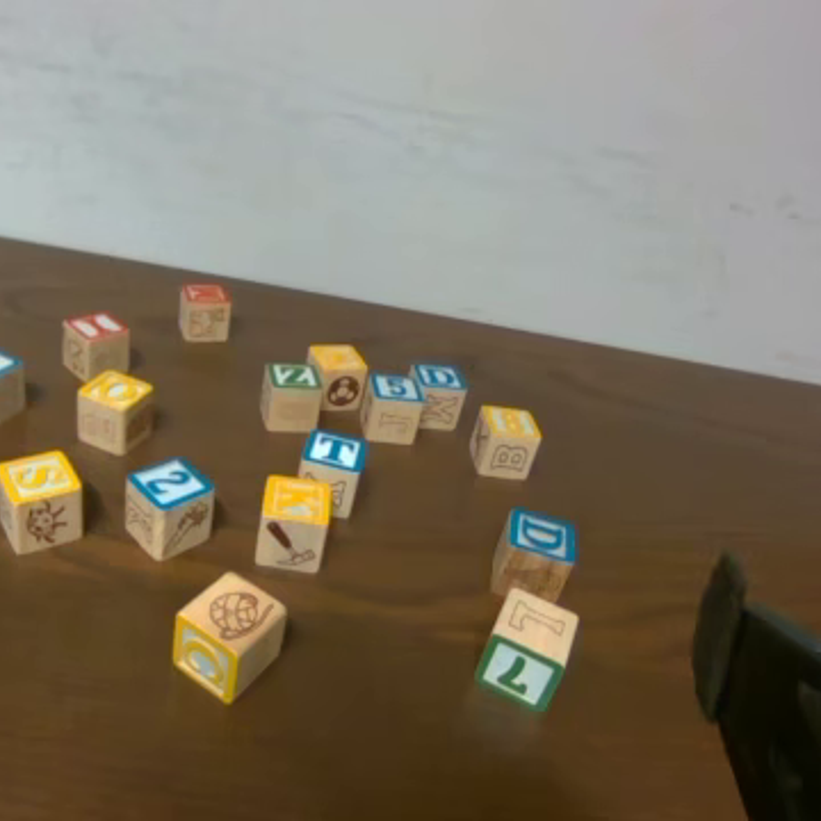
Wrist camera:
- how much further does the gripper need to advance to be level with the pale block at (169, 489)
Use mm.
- 212 millimeters
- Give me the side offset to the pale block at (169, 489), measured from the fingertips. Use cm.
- Left 6.9 centimeters
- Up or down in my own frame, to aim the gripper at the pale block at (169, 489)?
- Down
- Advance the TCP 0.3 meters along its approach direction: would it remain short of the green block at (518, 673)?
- No
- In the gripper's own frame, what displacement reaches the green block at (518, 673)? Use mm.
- Right 78 millimeters, down 147 millimeters and forward 152 millimeters
